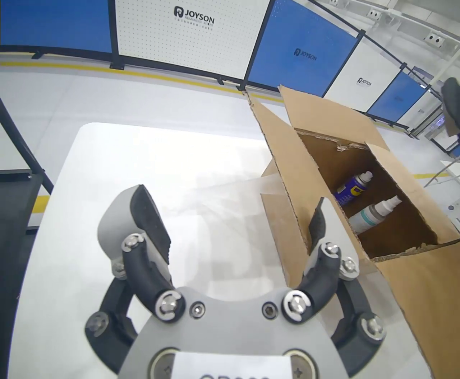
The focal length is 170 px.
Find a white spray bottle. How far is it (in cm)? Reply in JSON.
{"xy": [373, 215], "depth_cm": 33.7}
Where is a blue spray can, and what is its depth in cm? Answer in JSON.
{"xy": [354, 186], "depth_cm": 39.7}
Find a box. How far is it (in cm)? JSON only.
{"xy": [288, 180], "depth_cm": 19.1}
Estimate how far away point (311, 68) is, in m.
2.398
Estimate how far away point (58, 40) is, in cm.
139.4
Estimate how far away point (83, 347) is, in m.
0.177
